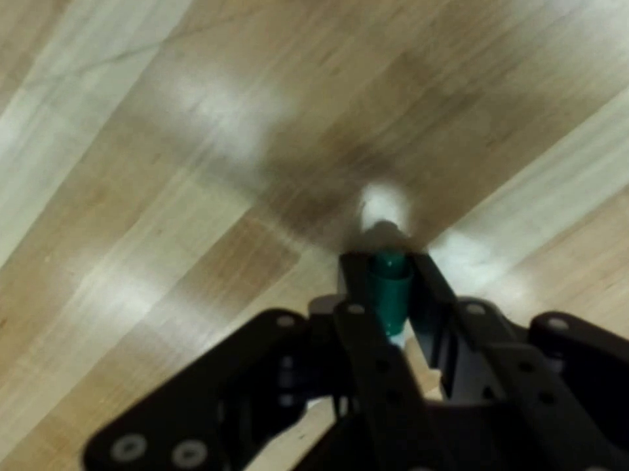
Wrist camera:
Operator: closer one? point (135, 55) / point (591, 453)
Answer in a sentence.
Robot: Point (591, 453) is closest.
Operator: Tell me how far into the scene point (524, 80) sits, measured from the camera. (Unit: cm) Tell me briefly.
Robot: Depth: 13.6 centimeters.
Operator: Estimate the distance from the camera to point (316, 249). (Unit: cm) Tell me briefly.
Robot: About 16.4 centimeters.
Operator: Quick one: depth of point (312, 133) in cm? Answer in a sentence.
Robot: The depth is 14.7 centimeters.
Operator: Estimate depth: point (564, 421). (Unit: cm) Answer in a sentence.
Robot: I'd estimate 8.1 centimeters.
